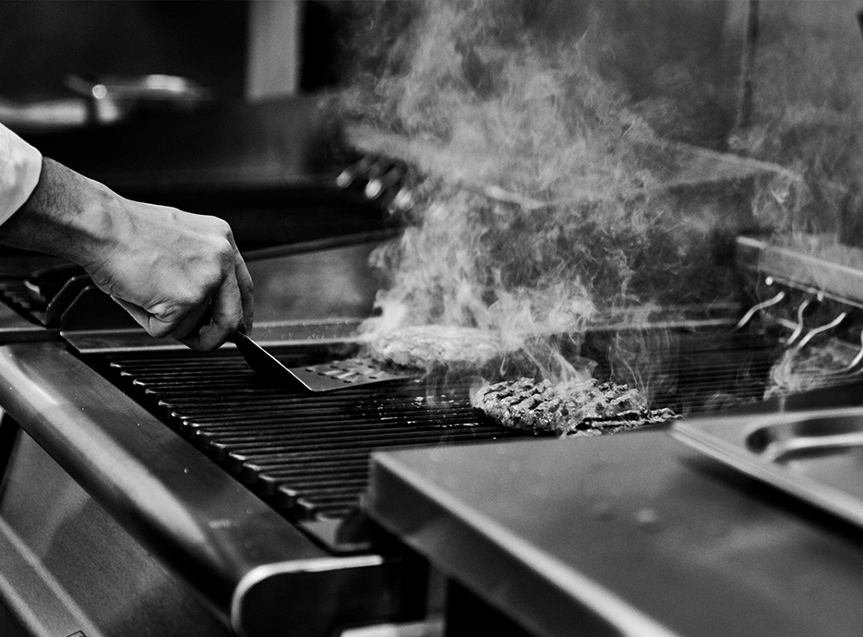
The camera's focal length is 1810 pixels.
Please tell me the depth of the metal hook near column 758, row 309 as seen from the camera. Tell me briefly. Looks like 4.8 ft.
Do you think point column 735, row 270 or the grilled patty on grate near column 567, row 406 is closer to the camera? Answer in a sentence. The grilled patty on grate near column 567, row 406 is closer to the camera.
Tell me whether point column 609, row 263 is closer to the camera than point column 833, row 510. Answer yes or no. no
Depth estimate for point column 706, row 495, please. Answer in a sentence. That's 3.1 ft.
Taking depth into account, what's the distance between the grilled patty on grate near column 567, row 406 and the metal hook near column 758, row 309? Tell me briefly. roughly 1.1 ft
